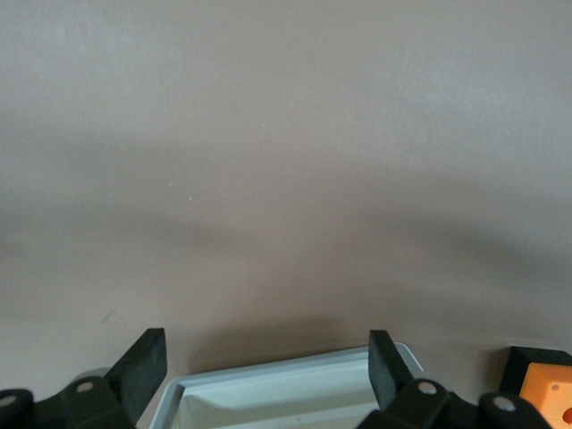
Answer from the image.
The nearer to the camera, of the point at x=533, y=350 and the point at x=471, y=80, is the point at x=471, y=80.
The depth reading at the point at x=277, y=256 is 38.7 cm.
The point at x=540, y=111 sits 35.4 cm from the camera.
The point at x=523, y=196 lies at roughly 37.5 cm from the camera.
